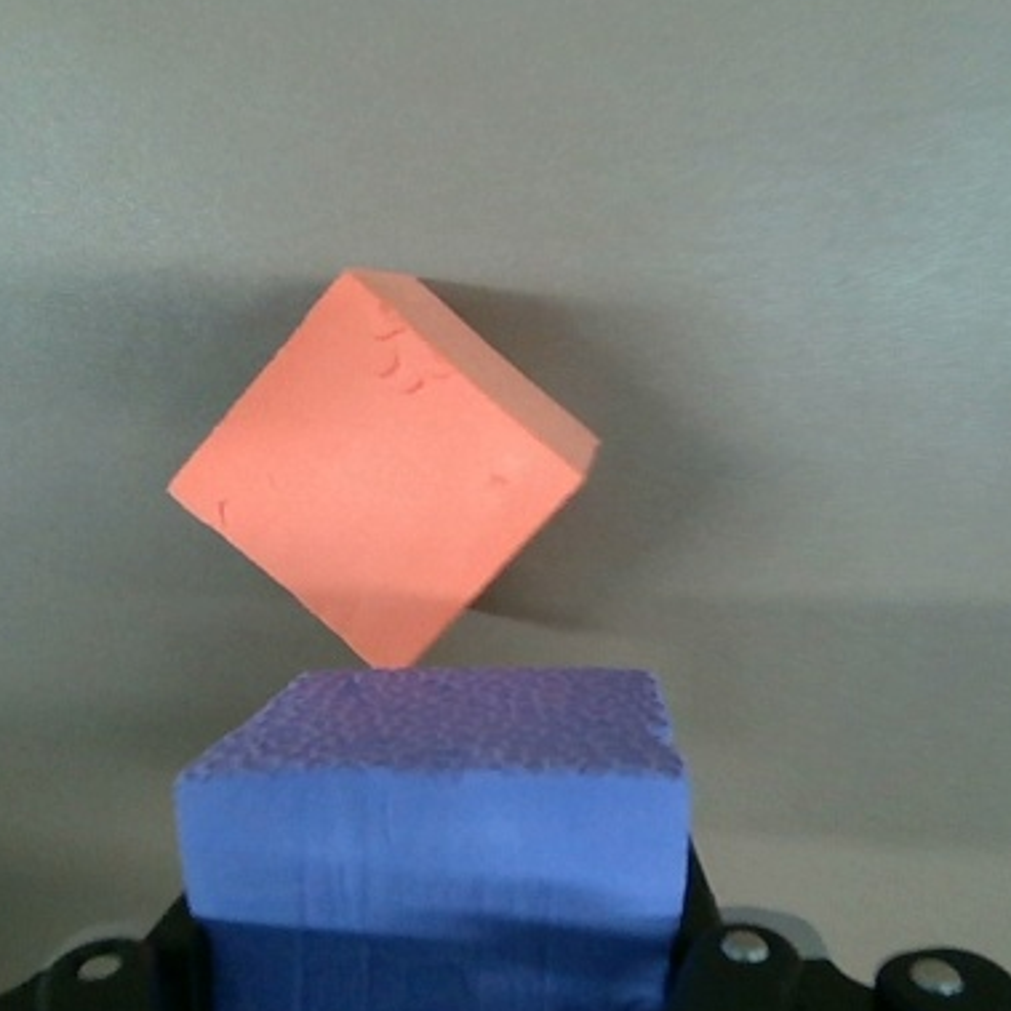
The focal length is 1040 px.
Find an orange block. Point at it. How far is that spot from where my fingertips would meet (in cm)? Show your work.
Where the fingertips would meet: at (461, 849), depth ≈ 16.4 cm
Orange block: at (382, 465), depth ≈ 20.5 cm
Forward = object depth - fingertip depth = 20.5 - 16.4 = 4.1 cm
Right of the fingertips ≈ -1.8 cm
Down from the fingertips ≈ -6.1 cm
Distance = √(forward² + right² + down²) = √(4.1² + (-1.8)² + (-6.1)²) = 7.6 cm
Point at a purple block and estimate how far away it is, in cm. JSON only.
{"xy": [433, 833], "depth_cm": 11.7}
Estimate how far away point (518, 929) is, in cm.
11.7
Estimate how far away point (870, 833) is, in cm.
26.7
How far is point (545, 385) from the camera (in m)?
0.258
